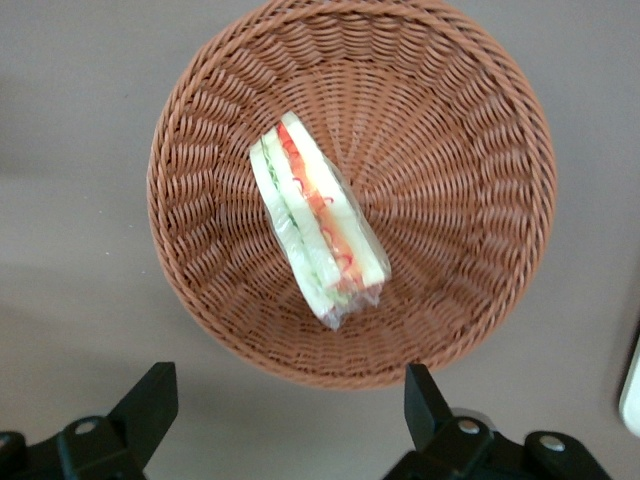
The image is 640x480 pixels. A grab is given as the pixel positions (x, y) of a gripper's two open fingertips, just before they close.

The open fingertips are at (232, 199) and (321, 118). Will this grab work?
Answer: No

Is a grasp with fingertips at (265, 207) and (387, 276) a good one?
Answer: No

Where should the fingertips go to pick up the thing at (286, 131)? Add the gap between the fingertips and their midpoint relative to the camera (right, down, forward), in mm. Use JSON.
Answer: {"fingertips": [[272, 280], [381, 195]], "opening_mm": 87, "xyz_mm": [1, -4, 241]}

